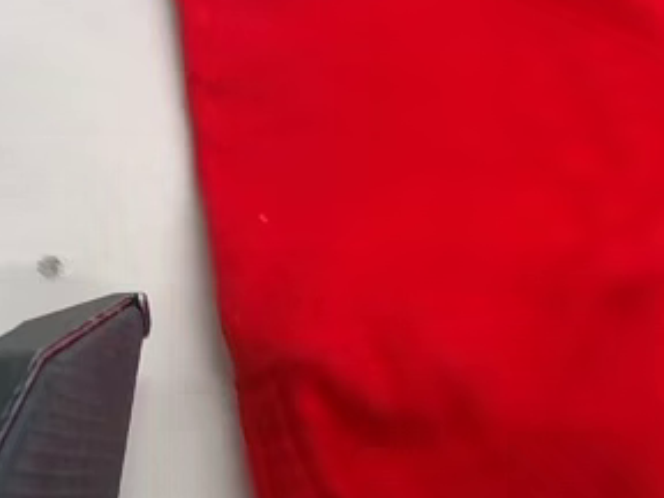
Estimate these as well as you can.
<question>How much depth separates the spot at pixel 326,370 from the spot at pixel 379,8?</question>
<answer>Approx. 3.6 cm</answer>
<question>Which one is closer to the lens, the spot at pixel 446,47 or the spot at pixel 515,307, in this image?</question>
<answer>The spot at pixel 515,307</answer>
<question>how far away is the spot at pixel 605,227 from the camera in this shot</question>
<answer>Approx. 12.9 cm</answer>
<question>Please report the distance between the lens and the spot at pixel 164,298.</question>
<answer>Approx. 11.9 cm</answer>
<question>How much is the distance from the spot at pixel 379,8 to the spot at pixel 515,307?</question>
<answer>Approx. 5.6 cm</answer>
